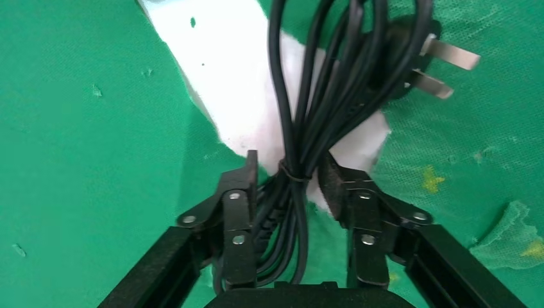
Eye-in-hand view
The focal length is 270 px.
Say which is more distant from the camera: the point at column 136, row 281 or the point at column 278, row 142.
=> The point at column 278, row 142 is more distant.
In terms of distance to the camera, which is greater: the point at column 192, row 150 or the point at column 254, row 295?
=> Farther: the point at column 192, row 150
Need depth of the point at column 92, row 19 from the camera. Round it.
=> 6 inches or so.
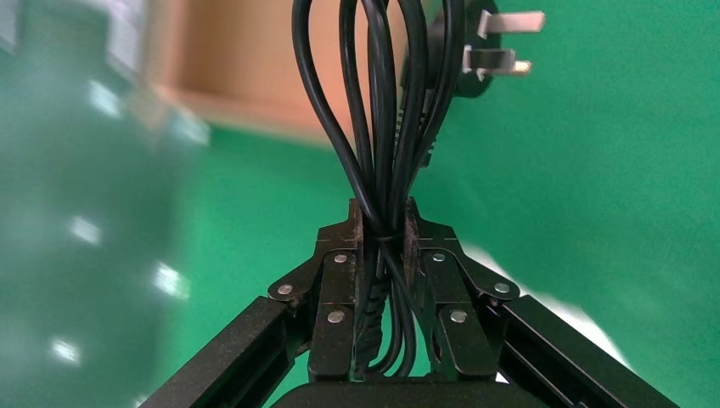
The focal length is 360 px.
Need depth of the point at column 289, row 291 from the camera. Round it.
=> 4 inches or so.
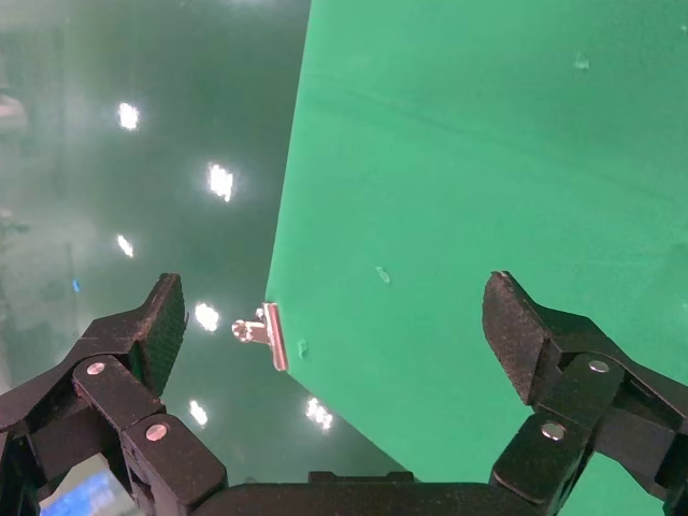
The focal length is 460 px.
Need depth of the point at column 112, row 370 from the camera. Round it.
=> 4 inches or so.
